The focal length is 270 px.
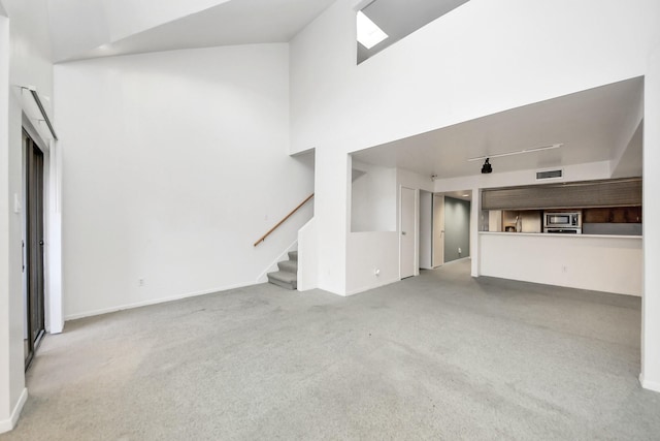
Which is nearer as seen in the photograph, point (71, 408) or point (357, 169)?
point (71, 408)

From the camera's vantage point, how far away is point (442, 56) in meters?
3.14

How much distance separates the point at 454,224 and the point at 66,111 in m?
8.75

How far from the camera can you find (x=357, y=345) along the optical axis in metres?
2.62

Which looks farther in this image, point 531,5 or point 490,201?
point 490,201

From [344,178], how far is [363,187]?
174 centimetres

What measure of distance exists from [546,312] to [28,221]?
19.5 feet

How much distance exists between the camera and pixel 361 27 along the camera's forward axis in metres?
4.29

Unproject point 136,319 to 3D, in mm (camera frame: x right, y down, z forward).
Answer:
(-2394, 1226, 3293)

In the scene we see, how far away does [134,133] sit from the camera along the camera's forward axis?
147 inches

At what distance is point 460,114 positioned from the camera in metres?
2.98

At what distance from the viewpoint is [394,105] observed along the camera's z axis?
3625 mm

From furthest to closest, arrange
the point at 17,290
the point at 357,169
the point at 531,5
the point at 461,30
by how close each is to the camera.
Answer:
the point at 357,169, the point at 461,30, the point at 531,5, the point at 17,290

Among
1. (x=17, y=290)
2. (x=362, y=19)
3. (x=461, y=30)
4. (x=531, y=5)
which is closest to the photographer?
(x=17, y=290)

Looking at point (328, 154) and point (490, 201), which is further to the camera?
point (490, 201)

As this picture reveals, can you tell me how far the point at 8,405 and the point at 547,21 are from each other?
492 centimetres

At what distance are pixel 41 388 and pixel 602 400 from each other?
3983 mm

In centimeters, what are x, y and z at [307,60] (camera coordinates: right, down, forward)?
(-42, -304, 506)

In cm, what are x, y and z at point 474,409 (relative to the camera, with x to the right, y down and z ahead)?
(94, 123, 173)

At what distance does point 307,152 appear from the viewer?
5250 mm

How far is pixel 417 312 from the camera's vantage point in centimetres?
356

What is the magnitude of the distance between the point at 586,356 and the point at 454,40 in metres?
3.47

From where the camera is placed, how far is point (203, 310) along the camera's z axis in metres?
3.62
